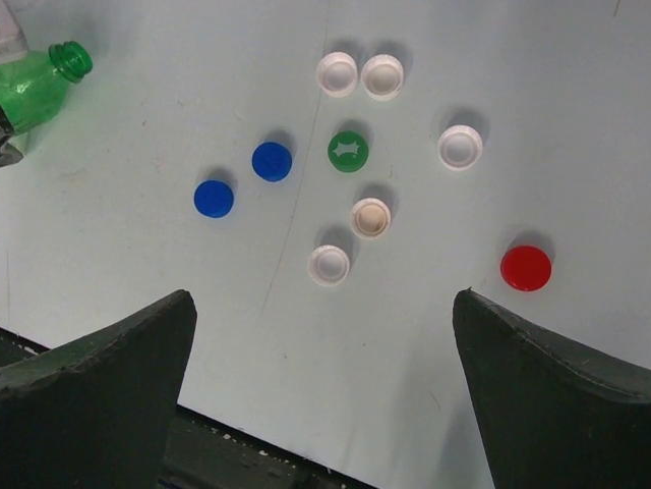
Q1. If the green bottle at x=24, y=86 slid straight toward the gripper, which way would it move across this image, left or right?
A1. Right.

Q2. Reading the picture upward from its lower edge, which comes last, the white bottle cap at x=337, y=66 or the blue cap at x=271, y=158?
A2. The white bottle cap.

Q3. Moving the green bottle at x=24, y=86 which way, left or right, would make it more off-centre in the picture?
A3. Left.

